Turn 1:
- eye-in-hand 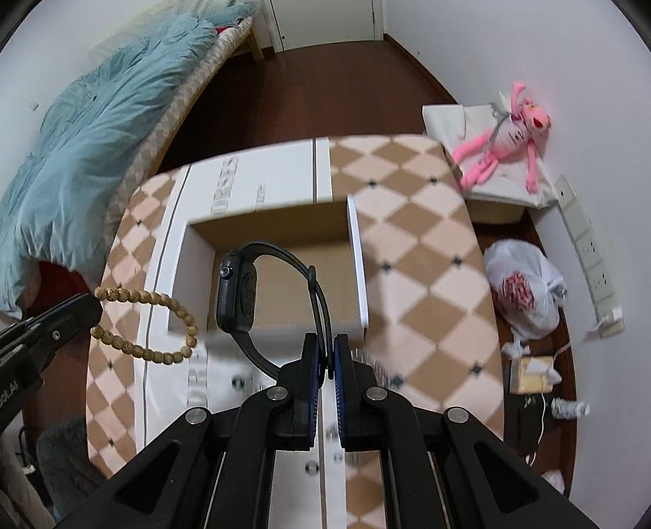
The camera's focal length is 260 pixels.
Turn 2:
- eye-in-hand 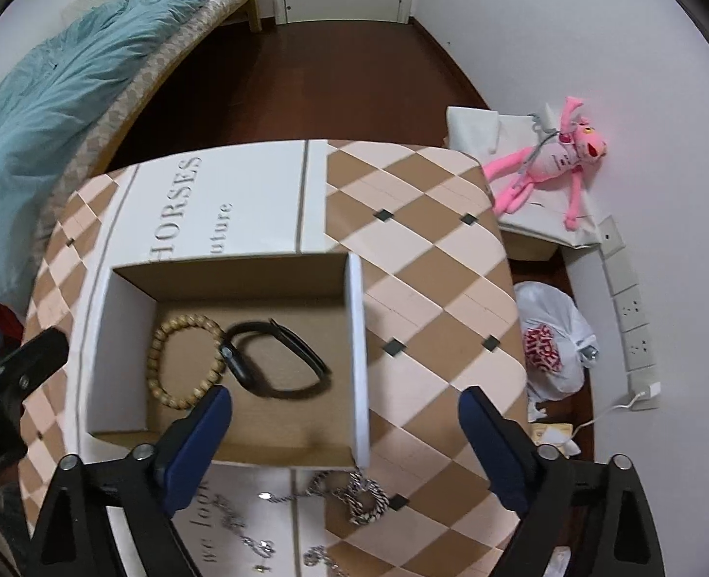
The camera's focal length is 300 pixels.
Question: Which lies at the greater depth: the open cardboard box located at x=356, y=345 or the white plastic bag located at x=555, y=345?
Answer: the white plastic bag

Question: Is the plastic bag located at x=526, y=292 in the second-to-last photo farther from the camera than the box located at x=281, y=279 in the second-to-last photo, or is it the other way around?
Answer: The plastic bag is deeper.

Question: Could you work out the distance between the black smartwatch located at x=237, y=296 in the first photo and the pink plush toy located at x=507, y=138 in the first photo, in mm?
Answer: 811 mm or so.

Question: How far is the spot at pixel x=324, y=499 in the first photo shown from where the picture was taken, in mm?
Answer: Roughly 180 mm from the viewpoint.

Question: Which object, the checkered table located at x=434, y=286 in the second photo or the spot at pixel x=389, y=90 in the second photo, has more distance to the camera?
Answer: Looks like the spot at pixel x=389, y=90 in the second photo.

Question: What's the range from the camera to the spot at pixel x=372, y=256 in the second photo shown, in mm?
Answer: The depth is 251 mm.

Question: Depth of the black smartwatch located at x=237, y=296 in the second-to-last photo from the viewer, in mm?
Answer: The black smartwatch located at x=237, y=296 in the second-to-last photo sits about 116 mm away.

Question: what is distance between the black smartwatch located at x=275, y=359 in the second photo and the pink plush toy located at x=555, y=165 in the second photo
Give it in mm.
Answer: Somewhere around 727 mm.

